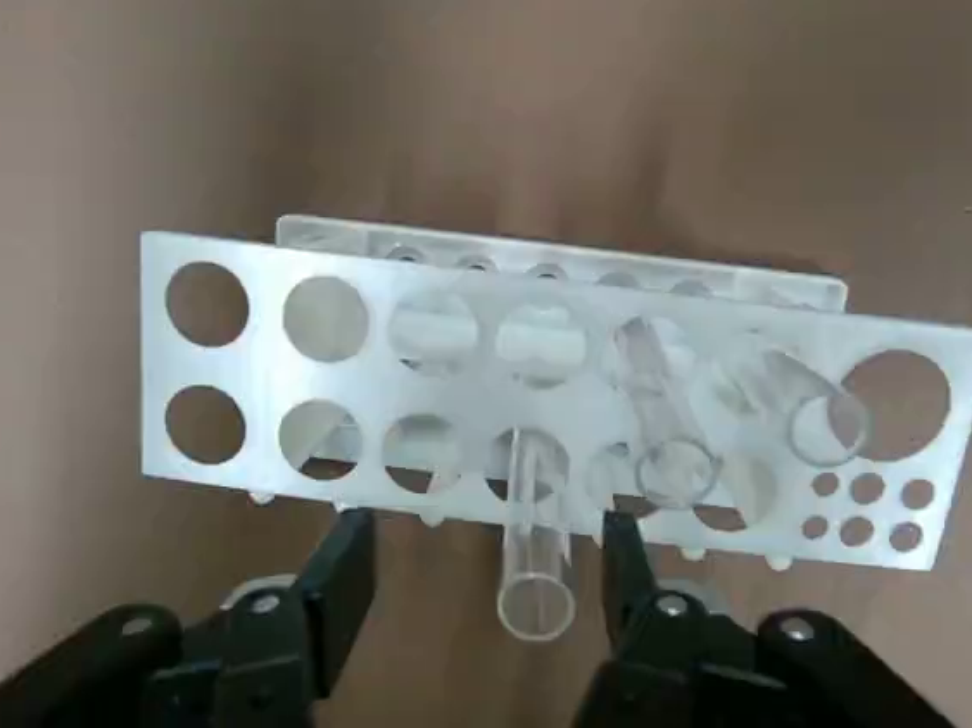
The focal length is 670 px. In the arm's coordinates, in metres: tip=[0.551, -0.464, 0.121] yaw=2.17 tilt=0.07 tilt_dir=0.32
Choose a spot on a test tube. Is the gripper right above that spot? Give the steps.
Test tube: pixel (536, 606)
Going straight down, the gripper lands at: (495, 511)
Offset right in the picture ≈ 0.010 m
Offset up in the picture ≈ -0.010 m
Picture right, in the arm's axes = (cos(yaw), sin(yaw)) = (cos(2.17), sin(2.17)) = (-0.564, 0.826)
Picture up, in the arm's axes = (-sin(yaw), cos(yaw)) = (-0.826, -0.564)
Move = offset right * picture right + offset up * picture up = 0.010 * (-0.564, 0.826) + (-0.010) * (-0.826, -0.564) = (0.003, 0.014) m
Goal = tip + move = (0.551, -0.464) + (0.003, 0.014) = (0.554, -0.450) m
Length of the move = sqrt(0.003^2 + 0.014^2) = 0.014 m
Lined up (within 0.02 m)? 0.014 < 0.02, so yes
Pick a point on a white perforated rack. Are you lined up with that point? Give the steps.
White perforated rack: pixel (460, 347)
Going straight down, the gripper lands at: (495, 511)
Offset right in the picture ≈ -0.010 m
Offset up in the picture ≈ 0.041 m
Picture right, in the arm's axes = (cos(yaw), sin(yaw)) = (cos(2.17), sin(2.17)) = (-0.564, 0.826)
Picture up, in the arm's axes = (-sin(yaw), cos(yaw)) = (-0.826, -0.564)
Move = offset right * picture right + offset up * picture up = -0.010 * (-0.564, 0.826) + 0.041 * (-0.826, -0.564) = (-0.028, -0.031) m
Goal = tip + move = (0.551, -0.464) + (-0.028, -0.031) = (0.523, -0.495) m
Length of the move = sqrt((-0.028)^2 + (-0.031)^2) = 0.042 m
Lined up (within 0.02 m)? 0.042 >= 0.02, so no
